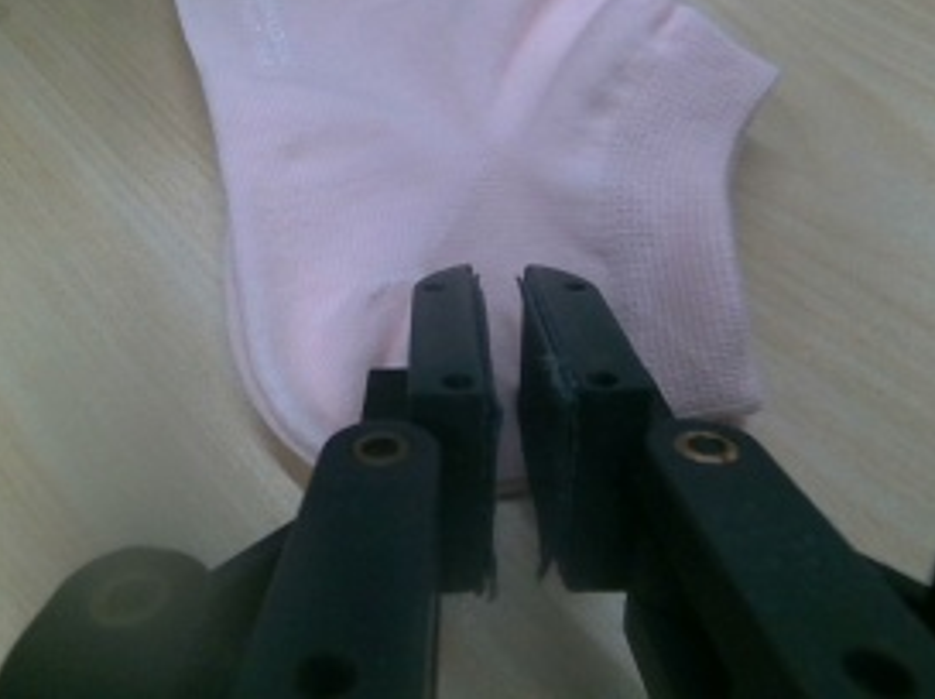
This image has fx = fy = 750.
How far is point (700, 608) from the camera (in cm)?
5.7
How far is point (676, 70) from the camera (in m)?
0.132
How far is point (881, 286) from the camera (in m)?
0.122
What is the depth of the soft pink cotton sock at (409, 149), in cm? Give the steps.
Actual size ≈ 9.0 cm
Edges: (224, 169), (749, 114)
Size in pixels = √((749 - 224)² + (169 - 114)²) = 528 px
Depth = focal length · actual size / size in pixels = 750 · 9.0 / 528 = 12.8 cm
